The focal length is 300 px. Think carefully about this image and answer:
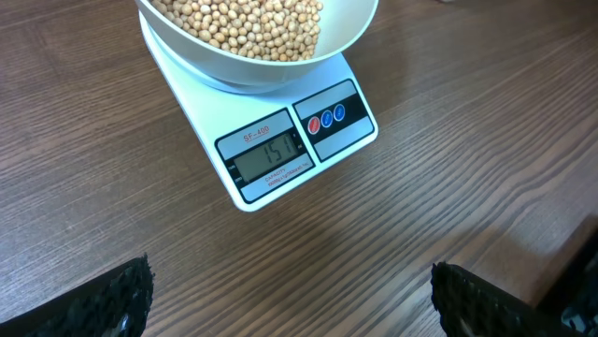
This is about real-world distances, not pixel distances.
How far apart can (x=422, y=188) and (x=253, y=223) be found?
17.8 cm

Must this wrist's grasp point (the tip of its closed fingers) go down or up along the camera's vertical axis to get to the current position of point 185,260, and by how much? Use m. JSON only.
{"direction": "down", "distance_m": 0.034}

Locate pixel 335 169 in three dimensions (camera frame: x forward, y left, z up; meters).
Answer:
(0.282, -0.033, 0.000)

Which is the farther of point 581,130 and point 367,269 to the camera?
point 581,130

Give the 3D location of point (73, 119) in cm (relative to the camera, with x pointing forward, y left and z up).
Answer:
(21.8, 16.5, 3.6)

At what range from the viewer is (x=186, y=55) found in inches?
7.01

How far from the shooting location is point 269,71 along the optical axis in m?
0.175

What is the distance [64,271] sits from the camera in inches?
7.85

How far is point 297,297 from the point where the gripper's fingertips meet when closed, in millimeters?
168

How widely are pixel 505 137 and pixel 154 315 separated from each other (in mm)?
414

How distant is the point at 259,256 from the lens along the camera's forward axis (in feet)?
0.800

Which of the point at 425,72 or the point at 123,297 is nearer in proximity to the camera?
the point at 123,297

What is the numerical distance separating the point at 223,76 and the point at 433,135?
0.783 feet

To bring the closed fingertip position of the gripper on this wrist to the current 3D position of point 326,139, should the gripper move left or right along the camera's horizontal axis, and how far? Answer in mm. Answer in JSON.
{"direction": "right", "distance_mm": 24}

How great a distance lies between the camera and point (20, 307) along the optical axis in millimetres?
189

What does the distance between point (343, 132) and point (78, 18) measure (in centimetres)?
23.0

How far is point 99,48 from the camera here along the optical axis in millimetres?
234

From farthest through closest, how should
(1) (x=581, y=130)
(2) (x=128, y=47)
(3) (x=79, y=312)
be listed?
1. (1) (x=581, y=130)
2. (2) (x=128, y=47)
3. (3) (x=79, y=312)

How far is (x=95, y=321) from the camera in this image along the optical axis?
0.071 metres

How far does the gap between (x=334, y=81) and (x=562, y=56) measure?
0.403 m

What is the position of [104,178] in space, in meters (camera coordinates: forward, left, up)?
(0.218, 0.142, -0.006)

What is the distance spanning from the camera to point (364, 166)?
0.293 metres

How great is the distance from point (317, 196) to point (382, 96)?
13.0 cm

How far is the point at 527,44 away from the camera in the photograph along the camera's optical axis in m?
0.420

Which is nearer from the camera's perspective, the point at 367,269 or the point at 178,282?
the point at 178,282

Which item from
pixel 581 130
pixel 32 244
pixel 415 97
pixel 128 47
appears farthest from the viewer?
pixel 581 130

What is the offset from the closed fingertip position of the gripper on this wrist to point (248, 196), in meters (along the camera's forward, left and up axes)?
(0.139, 0.039, 0.013)
